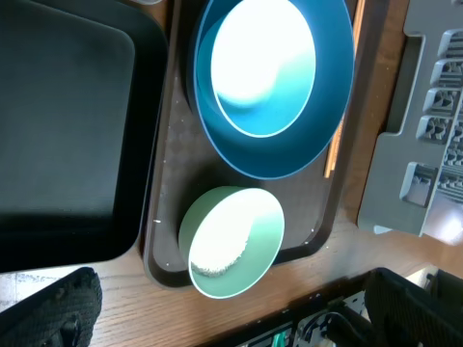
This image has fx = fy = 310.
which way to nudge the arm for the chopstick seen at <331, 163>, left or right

Right

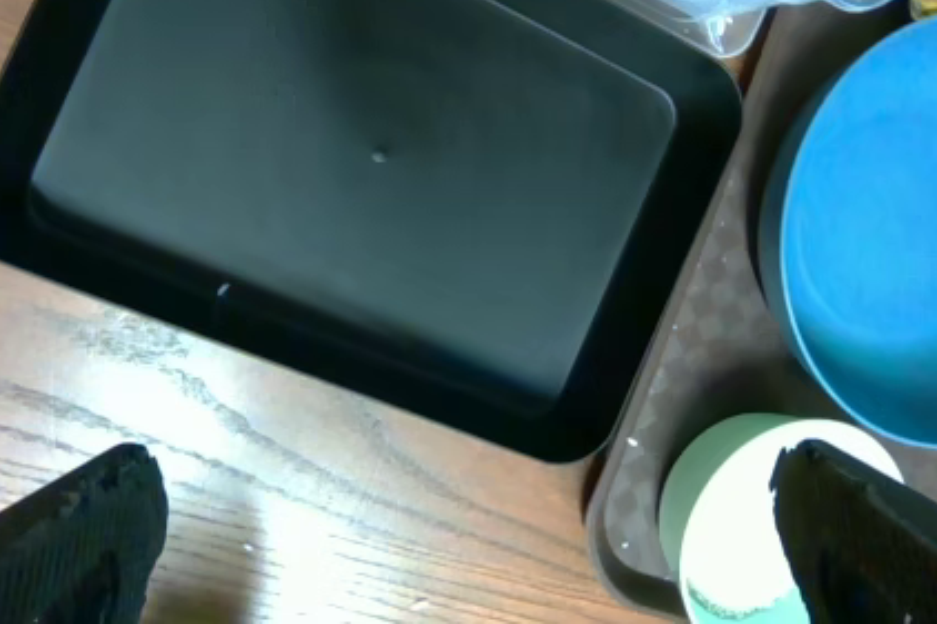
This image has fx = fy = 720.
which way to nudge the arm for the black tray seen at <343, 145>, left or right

Left

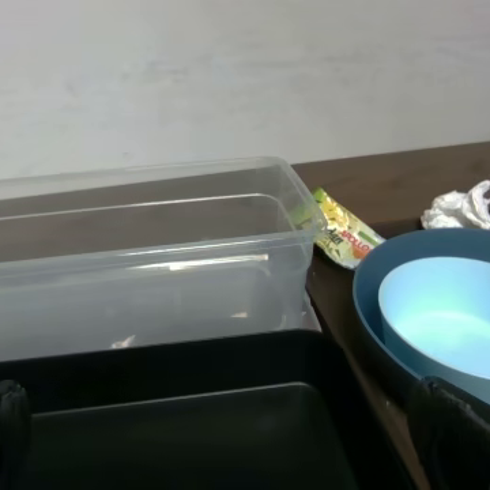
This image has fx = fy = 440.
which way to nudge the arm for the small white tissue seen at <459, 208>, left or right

Right

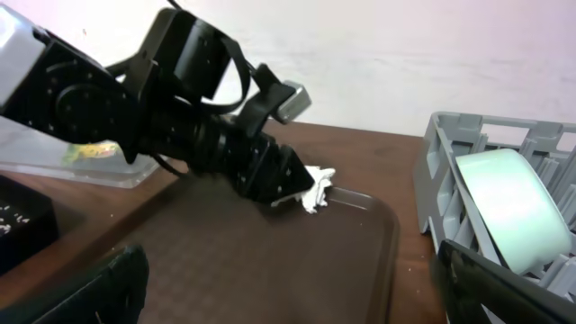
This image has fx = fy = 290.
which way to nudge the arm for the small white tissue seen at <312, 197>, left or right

Right

